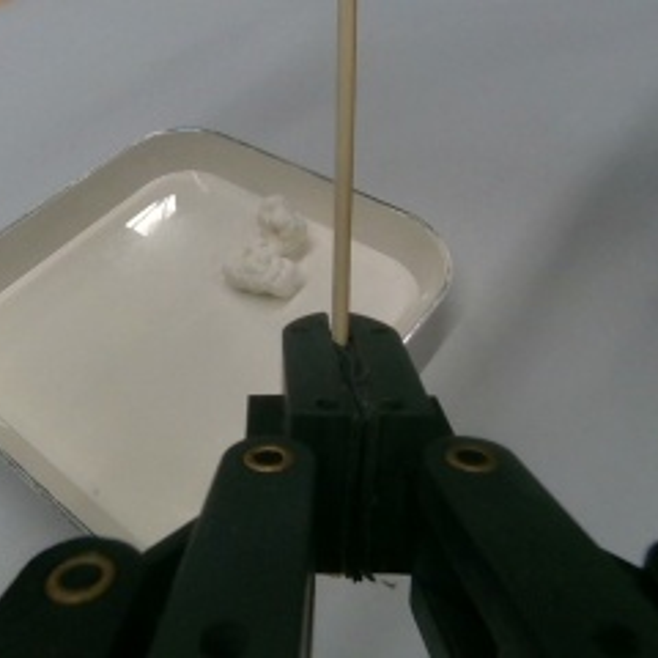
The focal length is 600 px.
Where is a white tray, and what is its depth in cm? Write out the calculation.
Pixel: (34, 270)
Edge pixels: (6, 459), (288, 162)
Span in pixels = √((288 − 6)² + (459 − 162)²) = 410 px
Physical span ≈ 15.0 cm
Distance = focal length × physical span ÷ span in pixels = 600 × 15.0 ÷ 410 = 22.0 cm
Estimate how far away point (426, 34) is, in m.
0.337
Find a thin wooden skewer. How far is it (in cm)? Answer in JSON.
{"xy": [346, 165], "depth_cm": 10.9}
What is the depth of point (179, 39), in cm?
35.1
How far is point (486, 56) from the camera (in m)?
0.316
